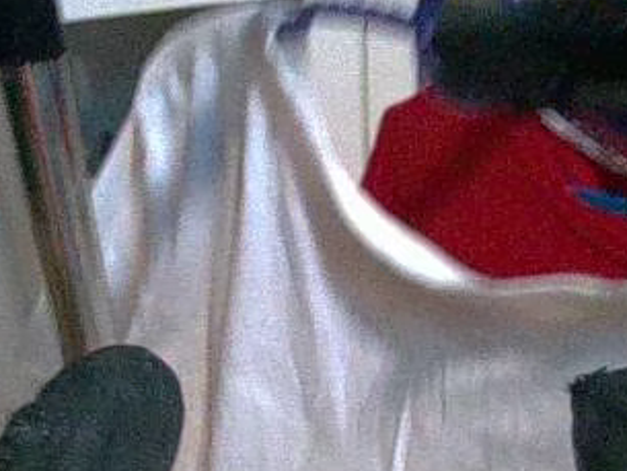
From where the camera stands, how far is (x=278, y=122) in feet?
1.185

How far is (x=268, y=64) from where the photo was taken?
360 mm

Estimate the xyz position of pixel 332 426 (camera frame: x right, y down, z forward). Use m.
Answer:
(0.008, 0.081, 0.347)

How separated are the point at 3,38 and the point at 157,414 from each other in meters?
0.196

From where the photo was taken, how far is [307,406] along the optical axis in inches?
13.77

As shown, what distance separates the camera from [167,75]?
0.378 metres

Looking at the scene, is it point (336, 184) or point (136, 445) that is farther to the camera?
point (336, 184)

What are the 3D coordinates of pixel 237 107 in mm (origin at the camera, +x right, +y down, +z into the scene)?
(-32, -54, 368)

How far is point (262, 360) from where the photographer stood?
0.352 metres

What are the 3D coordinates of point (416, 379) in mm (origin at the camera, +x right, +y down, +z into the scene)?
(43, 60, 344)

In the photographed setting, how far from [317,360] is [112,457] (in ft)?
0.909

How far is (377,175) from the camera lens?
0.515 m

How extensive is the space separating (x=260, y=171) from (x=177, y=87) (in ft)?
0.182

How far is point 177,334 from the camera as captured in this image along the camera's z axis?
1.206ft

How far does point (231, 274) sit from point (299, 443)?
77 mm

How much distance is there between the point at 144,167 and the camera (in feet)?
1.247

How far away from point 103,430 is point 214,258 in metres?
0.290

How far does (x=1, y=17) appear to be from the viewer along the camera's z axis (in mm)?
253

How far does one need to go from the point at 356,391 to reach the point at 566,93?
16.4 centimetres

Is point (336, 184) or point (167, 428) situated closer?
point (167, 428)
